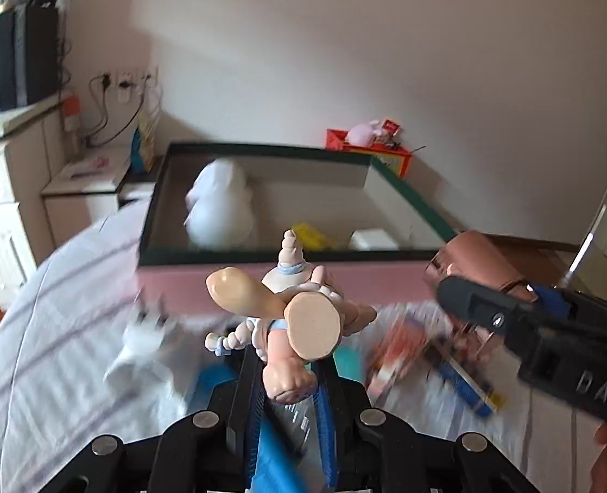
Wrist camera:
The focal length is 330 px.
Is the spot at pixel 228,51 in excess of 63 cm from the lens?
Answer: yes
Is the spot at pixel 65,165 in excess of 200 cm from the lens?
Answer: no
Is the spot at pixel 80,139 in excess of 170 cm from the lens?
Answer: no
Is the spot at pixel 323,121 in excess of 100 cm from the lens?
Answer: yes
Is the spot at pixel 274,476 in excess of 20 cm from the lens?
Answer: no
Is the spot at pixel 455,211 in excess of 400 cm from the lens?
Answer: no
